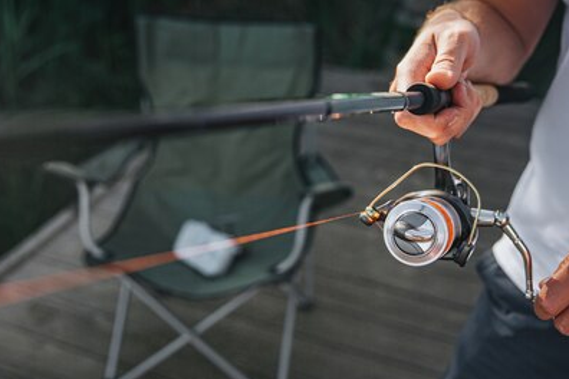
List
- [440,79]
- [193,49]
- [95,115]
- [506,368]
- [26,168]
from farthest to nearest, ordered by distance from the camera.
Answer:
1. [26,168]
2. [193,49]
3. [506,368]
4. [440,79]
5. [95,115]

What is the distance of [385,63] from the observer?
471 centimetres

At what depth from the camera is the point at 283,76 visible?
2.67m

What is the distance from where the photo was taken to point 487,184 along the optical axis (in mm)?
3359

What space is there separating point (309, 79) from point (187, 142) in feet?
1.79

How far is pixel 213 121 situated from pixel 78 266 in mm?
2341

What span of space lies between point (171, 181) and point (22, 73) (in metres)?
1.32

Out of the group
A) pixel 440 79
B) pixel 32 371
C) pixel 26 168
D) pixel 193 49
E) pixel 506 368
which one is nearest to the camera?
pixel 440 79

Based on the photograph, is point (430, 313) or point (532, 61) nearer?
point (430, 313)

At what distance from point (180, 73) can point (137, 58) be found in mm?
185

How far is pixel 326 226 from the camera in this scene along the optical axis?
2964 mm

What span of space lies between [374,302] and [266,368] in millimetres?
518

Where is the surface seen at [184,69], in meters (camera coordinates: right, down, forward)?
(-0.40, -0.48, 2.71)

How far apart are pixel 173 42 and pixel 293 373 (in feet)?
4.42

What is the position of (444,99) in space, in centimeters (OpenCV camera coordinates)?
(19, -10, 79)

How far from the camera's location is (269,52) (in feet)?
8.80

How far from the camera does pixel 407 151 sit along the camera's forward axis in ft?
11.9

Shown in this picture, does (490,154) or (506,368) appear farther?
(490,154)

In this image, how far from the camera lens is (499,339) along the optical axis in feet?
3.82

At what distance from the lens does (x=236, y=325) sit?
245cm

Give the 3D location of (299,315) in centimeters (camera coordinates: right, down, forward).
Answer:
(5, 45, 251)

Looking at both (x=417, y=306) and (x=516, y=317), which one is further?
(x=417, y=306)

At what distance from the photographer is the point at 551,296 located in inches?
29.5
